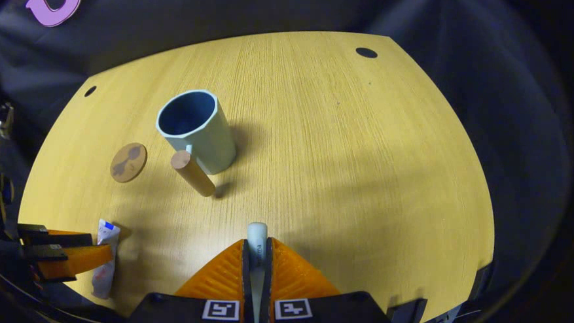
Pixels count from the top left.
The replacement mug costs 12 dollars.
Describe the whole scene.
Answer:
A light wood-grain table stands against dark fabric, with a pale blue-grey mug with a wooden handle, a round brown coaster and a small tube on it. An orange and black gripper at the bottom holds a slim pale object, and another orange piece shows at the left edge.
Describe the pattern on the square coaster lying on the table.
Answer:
The coaster is round, not square.
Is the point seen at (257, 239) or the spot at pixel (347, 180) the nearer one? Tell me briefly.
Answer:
the point seen at (257, 239)
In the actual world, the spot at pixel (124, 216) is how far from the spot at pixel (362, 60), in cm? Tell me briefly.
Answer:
They're about 59.3 cm apart.
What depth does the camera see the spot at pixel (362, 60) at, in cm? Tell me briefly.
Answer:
Somewhere near 41.7 cm.
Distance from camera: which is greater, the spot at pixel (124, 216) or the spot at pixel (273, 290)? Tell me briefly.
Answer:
The spot at pixel (124, 216).
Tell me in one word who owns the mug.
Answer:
Unknown
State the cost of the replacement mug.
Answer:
12 dollars
